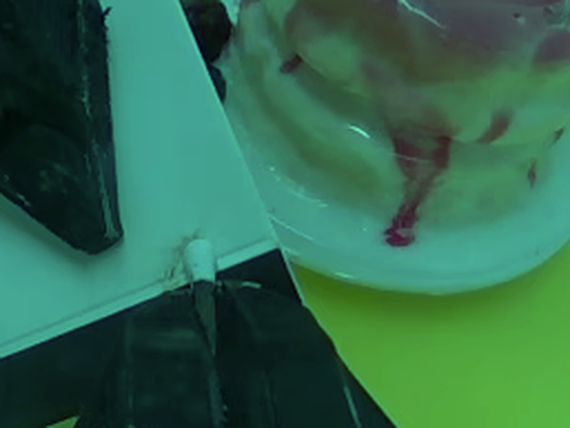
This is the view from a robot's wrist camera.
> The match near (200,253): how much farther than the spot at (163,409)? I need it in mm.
31 millimetres
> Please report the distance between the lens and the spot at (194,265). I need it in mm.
101 millimetres
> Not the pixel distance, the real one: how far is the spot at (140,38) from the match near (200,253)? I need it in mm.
30 millimetres
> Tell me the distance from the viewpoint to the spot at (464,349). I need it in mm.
211 millimetres
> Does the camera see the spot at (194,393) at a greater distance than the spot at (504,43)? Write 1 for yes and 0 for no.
0
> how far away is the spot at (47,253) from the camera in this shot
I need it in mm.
106 millimetres
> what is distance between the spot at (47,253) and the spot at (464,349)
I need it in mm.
129 millimetres
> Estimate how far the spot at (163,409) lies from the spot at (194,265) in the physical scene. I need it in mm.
32 millimetres
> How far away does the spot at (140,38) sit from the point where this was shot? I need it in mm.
110 millimetres
